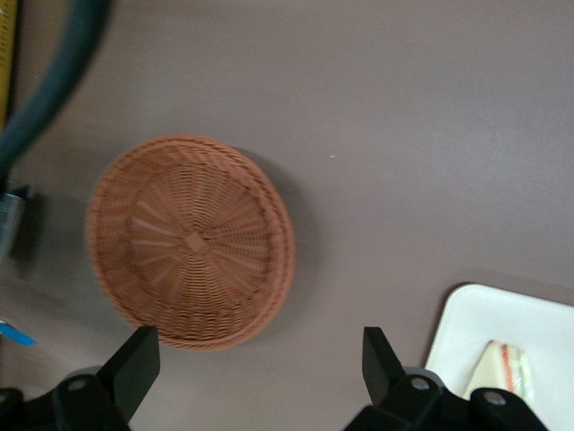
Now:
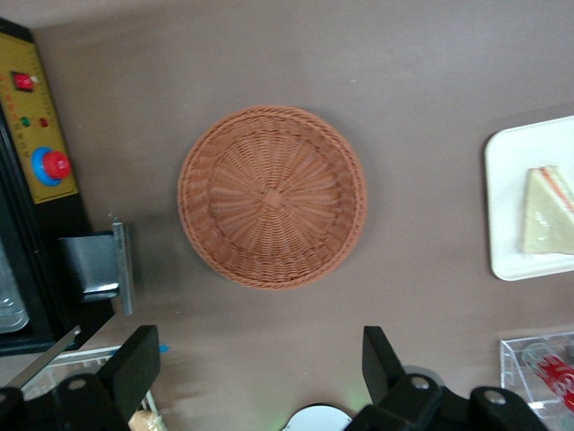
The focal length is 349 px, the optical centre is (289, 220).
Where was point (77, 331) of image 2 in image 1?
out of view
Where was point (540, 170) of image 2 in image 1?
[501, 347]
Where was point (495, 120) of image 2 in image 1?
[473, 269]
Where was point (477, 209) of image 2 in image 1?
[415, 356]
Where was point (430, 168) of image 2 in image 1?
[380, 287]
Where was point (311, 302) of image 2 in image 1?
[197, 367]
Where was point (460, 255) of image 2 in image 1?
hidden
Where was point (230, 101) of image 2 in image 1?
[195, 120]
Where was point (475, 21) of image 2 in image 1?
[492, 151]
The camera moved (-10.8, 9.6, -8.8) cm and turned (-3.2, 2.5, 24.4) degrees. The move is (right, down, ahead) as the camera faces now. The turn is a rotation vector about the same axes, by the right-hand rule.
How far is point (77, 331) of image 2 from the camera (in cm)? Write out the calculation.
Same point in image 1: out of view, so can't triangulate
Depth by eye ≈ 52.8 cm
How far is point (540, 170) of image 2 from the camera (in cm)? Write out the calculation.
Same point in image 1: (501, 347)
Lens distortion: small
Corrected for the turn = (501, 347) rotated by (3.2, -2.5, -24.4) degrees = (507, 232)
Shift in y = 232 - 170 = 62 px
Pixels from centre = 232 - 220 = 12 px
Depth = (focal length · move down - pixels from centre · move ahead) / shift = (349 · 9.6 - 12 · (-8.8)) / 62 = (3350.4 - (-105.6)) / 62 = 3456 / 62 = 55.7 cm
